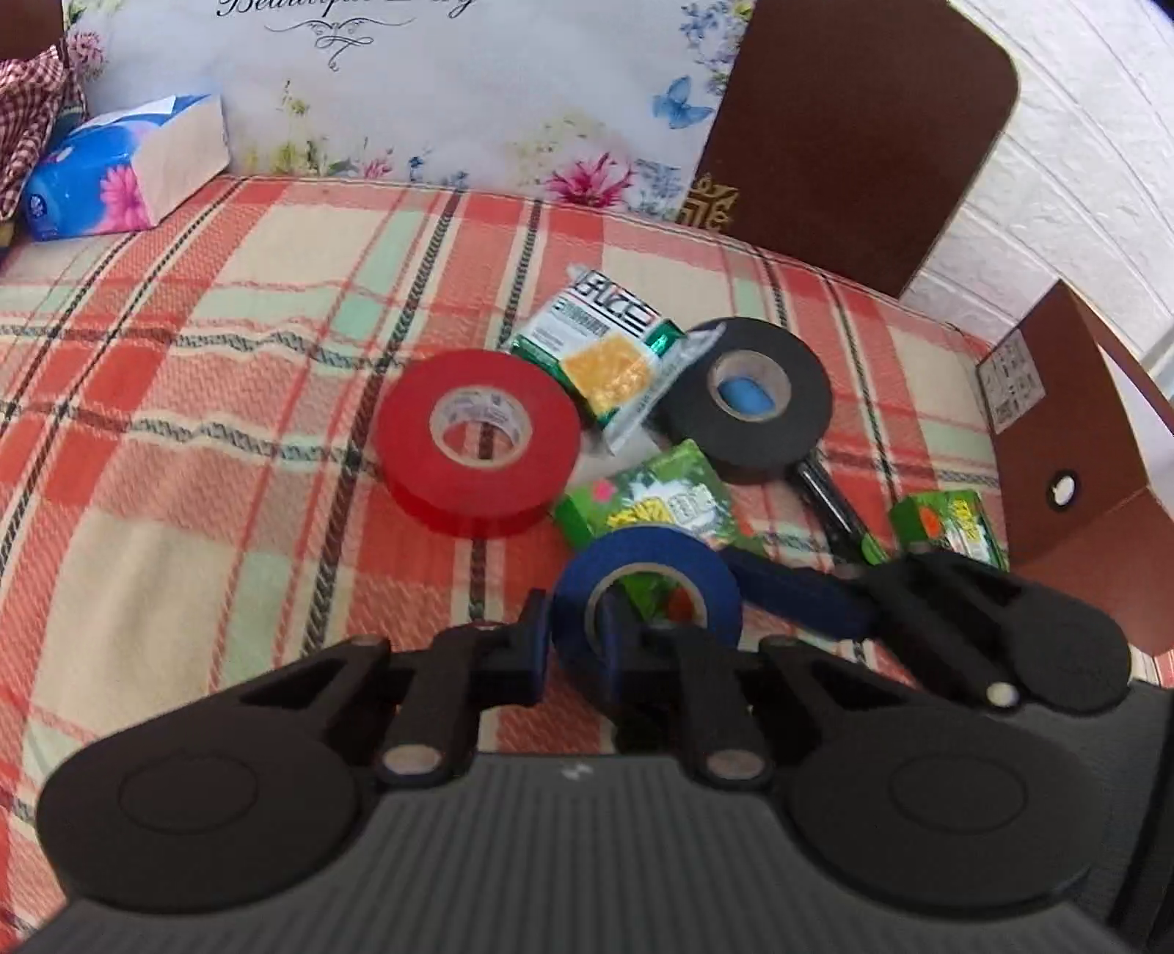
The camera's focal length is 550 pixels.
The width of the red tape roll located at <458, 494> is 7.2 centimetres.
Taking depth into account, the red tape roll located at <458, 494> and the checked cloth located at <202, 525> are 9.5 centimetres apart.
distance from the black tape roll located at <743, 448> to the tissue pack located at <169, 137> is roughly 36.5 centimetres
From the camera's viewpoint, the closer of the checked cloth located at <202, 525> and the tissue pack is the checked cloth.
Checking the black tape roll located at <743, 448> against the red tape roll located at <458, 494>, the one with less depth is the red tape roll.
